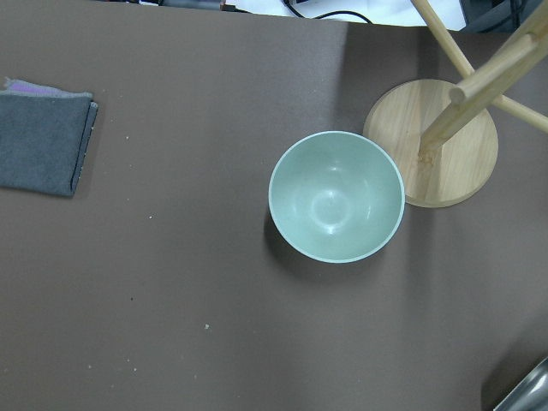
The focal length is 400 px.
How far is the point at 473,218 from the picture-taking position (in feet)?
1.449

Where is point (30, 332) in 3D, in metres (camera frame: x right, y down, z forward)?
(-0.270, 0.142, 0.436)

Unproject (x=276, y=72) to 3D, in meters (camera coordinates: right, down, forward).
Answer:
(0.001, -0.161, 0.484)

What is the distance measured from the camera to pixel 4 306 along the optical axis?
0.443 m

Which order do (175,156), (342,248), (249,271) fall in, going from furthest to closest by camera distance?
1. (175,156)
2. (249,271)
3. (342,248)

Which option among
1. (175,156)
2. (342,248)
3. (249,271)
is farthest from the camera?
(175,156)

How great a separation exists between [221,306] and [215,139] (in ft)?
0.633

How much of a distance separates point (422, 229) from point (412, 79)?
0.595 feet

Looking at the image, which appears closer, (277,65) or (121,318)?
(121,318)

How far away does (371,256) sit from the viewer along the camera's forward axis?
43.8cm

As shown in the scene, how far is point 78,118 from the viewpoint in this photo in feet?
1.543

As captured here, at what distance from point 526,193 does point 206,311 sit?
14.98 inches

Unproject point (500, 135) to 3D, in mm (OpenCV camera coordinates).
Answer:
(261, -80, 459)

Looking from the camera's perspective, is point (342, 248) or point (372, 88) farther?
point (372, 88)

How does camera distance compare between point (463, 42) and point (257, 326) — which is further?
point (463, 42)

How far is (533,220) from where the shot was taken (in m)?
0.439

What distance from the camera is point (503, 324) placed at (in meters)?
0.419

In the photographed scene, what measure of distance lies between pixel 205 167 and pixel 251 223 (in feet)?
0.286

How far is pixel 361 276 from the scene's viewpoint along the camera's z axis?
1.424 ft

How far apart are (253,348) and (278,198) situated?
6.43 inches

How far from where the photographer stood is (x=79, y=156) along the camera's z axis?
0.467 metres

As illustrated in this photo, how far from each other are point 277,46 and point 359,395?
1.347 ft

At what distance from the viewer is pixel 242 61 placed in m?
0.489
